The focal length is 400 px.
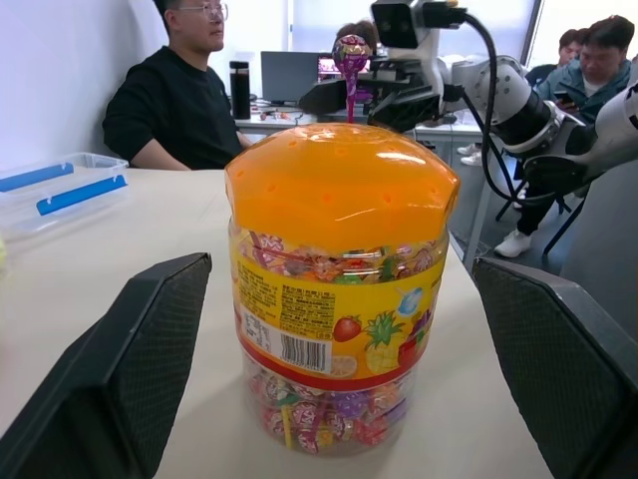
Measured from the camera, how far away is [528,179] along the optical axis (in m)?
0.435

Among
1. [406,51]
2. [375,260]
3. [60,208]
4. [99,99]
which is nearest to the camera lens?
[375,260]

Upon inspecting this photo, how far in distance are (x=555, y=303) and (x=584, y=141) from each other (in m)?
0.419

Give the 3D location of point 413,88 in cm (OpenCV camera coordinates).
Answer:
(8.6, -13.8, 35.8)

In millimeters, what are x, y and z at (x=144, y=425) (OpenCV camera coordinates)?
(-29, 31, 64)

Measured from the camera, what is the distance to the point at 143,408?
0.064m

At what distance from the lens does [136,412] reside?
62 millimetres

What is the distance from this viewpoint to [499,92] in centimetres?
39.0

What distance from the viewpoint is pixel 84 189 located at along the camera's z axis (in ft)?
1.953

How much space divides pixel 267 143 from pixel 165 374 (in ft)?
0.504

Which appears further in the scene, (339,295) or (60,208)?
(60,208)

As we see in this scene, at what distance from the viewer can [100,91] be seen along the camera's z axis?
931mm

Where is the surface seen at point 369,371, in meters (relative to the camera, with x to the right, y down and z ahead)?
(0.026, 0.067, 0.200)

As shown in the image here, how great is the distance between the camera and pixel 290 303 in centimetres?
18.2

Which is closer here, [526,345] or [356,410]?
[526,345]

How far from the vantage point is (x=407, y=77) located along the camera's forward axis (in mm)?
361

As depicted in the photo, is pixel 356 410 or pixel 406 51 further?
pixel 406 51

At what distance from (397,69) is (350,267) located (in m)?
0.260

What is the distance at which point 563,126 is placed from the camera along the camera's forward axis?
0.414 meters

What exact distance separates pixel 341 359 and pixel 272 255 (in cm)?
6.2

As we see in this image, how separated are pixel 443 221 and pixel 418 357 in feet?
0.272

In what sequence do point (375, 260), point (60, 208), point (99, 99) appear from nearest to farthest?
point (375, 260)
point (60, 208)
point (99, 99)

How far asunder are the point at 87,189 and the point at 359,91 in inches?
18.37
